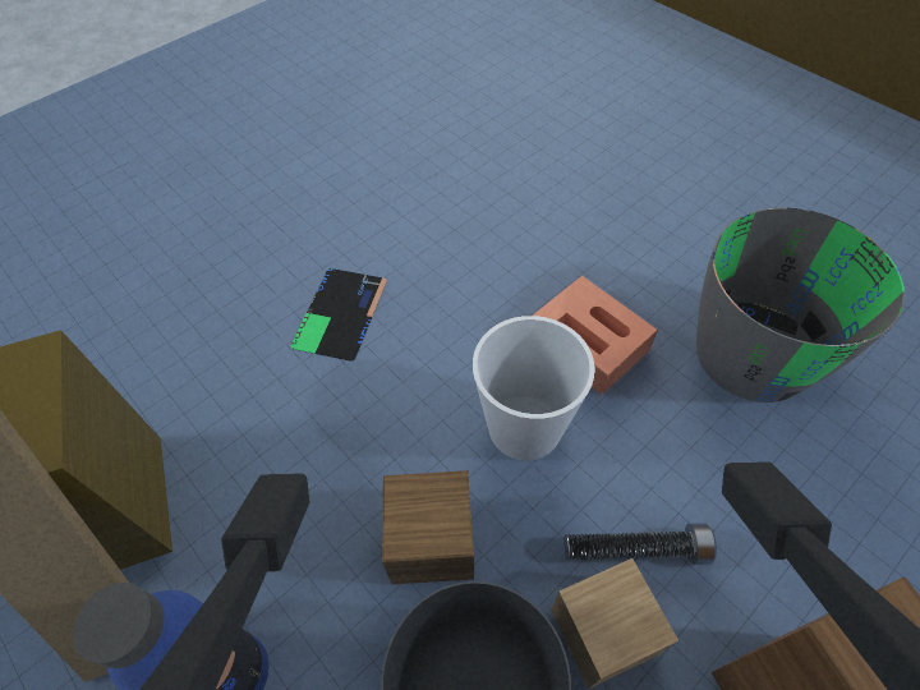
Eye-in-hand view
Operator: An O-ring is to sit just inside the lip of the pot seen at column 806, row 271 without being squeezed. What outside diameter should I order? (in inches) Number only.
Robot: 4.5
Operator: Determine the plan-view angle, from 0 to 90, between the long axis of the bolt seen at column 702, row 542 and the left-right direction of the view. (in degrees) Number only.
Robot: 1
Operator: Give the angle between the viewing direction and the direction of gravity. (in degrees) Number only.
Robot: 34
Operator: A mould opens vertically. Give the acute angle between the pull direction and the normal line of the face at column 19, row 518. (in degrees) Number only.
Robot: 69
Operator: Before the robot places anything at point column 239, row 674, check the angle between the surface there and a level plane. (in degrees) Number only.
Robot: 90
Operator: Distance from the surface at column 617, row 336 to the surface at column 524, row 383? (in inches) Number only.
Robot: 3.1
